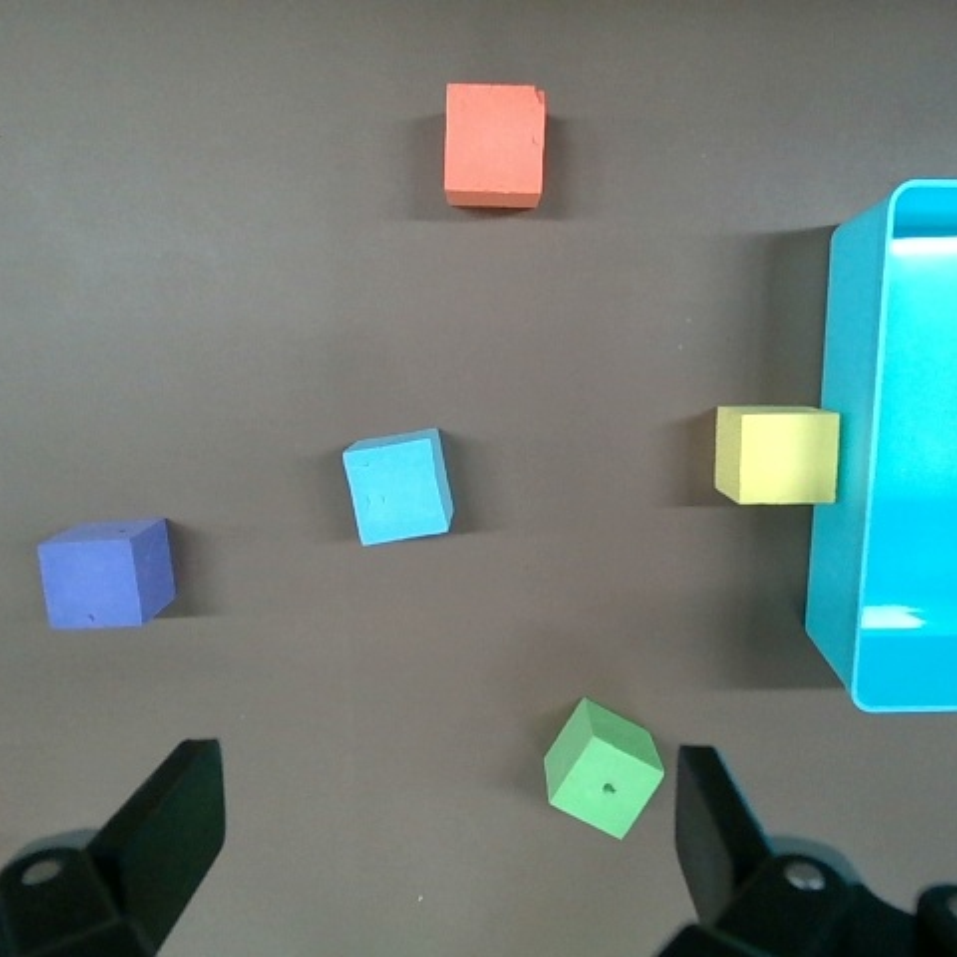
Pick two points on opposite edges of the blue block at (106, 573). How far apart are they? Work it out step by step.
True size ≈ 7.3 cm
Edges: (102, 522), (111, 627)
Apparent size = √((111 − 102)² + (627 − 522)²) = 105 px
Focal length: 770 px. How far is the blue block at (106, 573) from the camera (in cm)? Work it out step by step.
Distance = focal length × true size / apparent size = 770 × 7.3 / 105 = 53.5 cm
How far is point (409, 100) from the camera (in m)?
0.508
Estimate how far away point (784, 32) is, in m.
0.504
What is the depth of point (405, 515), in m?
0.497
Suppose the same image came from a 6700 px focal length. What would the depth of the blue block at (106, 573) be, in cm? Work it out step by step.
Distance = focal length × true size / apparent size = 6700 × 7.3 / 105 = 465.8 cm
